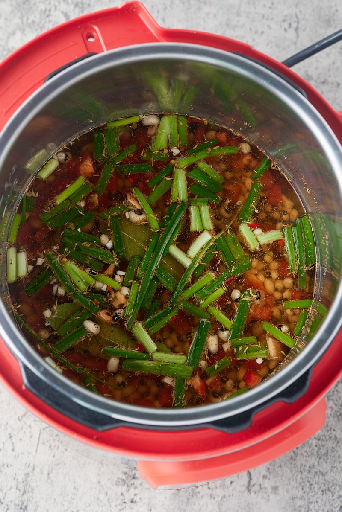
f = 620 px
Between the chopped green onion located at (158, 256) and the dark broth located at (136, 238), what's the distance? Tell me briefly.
2.0 cm
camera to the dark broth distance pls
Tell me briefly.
Estimated at 42.9 cm.
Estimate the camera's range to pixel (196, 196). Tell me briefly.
Roughly 43.5 cm.
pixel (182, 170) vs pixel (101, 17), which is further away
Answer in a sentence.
It would be pixel (182, 170).
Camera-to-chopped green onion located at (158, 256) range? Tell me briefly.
Roughly 42.4 cm from the viewpoint.
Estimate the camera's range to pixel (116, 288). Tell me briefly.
Roughly 42.4 cm.
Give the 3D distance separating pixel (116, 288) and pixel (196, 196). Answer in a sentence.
It's about 8.5 cm.
